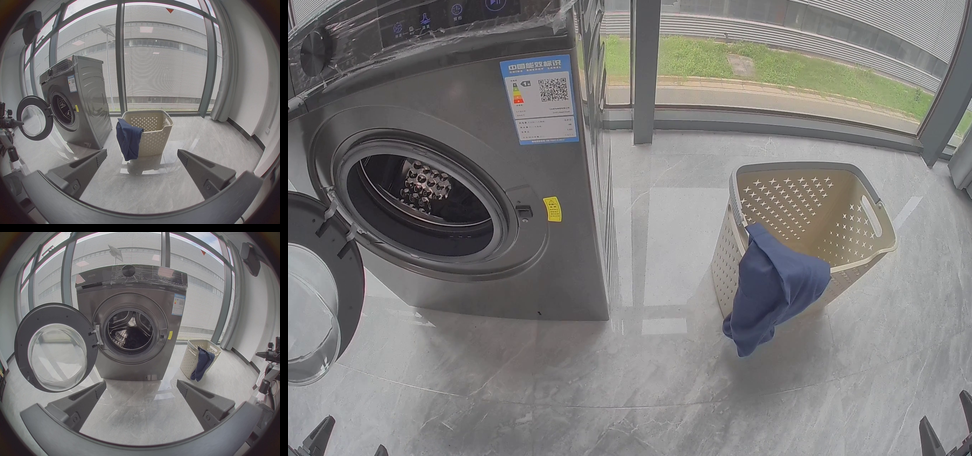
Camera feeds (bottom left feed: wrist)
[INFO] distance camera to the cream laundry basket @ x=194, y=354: 58.4 cm
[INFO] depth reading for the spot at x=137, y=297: 32.8 cm
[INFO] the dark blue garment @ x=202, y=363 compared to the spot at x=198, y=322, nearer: The dark blue garment @ x=202, y=363
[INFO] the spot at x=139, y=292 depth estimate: 31.3 cm
